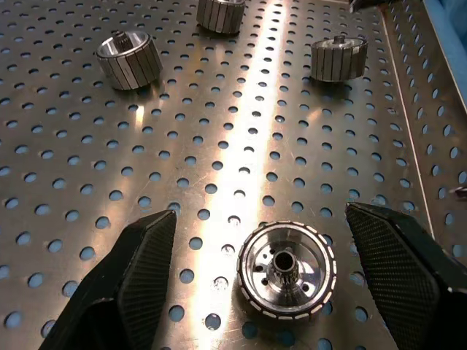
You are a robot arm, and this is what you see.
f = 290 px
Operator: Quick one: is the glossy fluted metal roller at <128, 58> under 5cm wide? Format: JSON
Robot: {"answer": true}
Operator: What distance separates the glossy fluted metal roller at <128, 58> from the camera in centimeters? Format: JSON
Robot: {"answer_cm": 17.0}
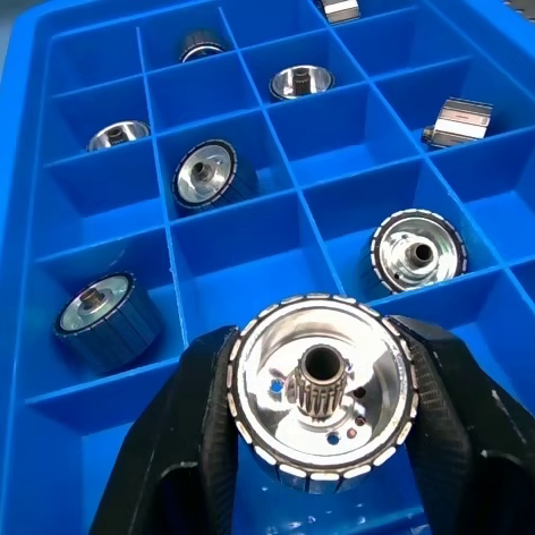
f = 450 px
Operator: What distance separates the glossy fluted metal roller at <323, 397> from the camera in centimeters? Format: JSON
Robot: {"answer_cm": 8.6}
